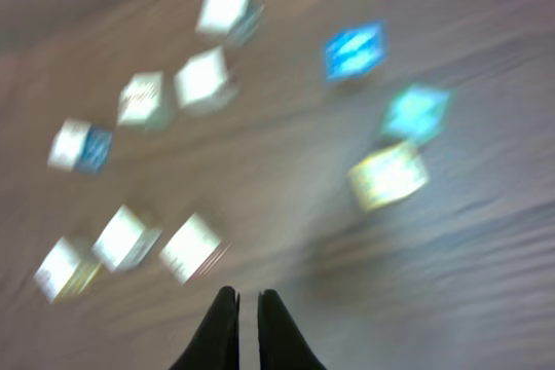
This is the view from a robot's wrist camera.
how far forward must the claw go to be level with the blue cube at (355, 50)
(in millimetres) 166mm
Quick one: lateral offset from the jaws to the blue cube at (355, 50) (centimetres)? Right by 6.4cm
